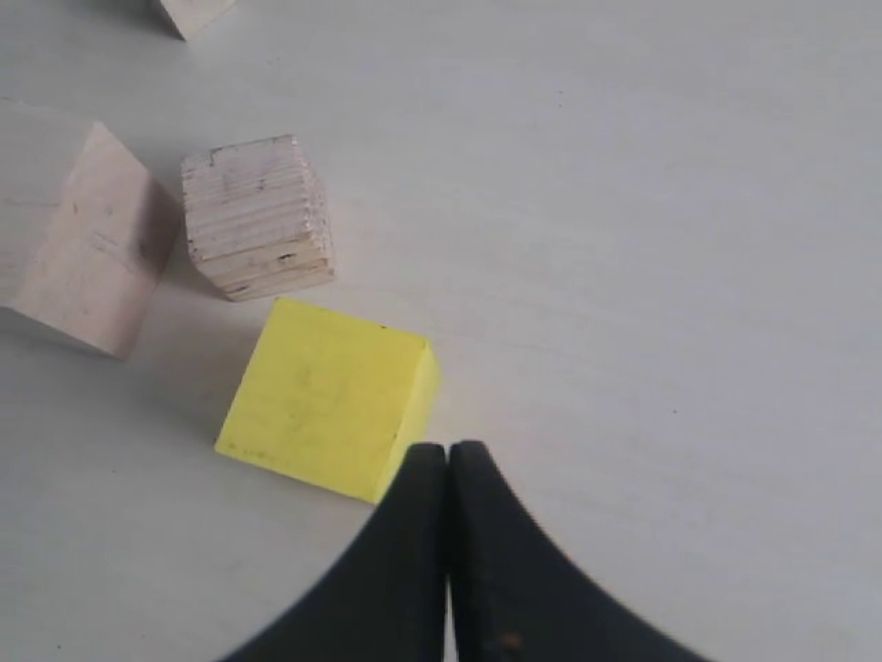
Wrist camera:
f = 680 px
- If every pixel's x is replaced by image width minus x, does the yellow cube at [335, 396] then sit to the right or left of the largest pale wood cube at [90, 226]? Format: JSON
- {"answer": "left"}
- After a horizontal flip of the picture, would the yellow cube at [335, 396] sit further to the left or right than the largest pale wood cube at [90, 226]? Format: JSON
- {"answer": "left"}
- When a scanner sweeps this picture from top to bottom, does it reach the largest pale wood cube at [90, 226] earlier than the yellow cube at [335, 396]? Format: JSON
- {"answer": "yes"}
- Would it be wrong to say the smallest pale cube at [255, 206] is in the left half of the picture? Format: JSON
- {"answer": "no"}
